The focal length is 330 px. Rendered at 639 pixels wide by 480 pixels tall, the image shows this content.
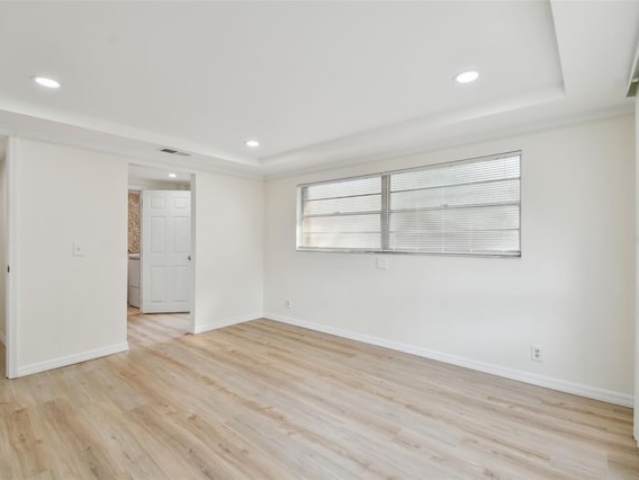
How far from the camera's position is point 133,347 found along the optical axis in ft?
12.6

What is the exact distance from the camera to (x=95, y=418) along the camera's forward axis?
7.60ft

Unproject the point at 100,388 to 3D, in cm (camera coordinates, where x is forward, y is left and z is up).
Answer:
(279, 189, -128)

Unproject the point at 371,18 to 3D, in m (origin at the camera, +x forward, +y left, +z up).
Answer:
(1.66, -0.26, 1.12)

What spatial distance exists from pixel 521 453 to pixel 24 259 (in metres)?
4.29

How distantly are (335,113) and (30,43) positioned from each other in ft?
6.87

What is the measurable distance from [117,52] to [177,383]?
2588 mm

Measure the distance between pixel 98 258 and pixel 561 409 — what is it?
4513mm

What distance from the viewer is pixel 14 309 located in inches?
118

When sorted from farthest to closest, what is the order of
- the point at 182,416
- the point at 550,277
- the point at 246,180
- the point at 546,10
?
the point at 246,180
the point at 550,277
the point at 182,416
the point at 546,10

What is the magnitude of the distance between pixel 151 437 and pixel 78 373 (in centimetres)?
158

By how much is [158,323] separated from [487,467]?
15.0ft

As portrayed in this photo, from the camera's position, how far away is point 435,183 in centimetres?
358

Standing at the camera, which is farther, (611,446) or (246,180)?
(246,180)

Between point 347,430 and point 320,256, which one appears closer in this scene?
point 347,430

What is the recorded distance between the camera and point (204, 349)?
378 centimetres

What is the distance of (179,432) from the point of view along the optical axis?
217 cm

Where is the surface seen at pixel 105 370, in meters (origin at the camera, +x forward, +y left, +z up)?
(3.18, 2.11, -1.28)

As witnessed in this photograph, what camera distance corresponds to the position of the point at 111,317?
12.0ft

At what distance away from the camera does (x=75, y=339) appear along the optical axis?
3.37m

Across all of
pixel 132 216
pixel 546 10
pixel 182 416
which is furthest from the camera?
pixel 132 216

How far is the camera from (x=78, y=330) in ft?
11.1

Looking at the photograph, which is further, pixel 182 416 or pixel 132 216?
pixel 132 216
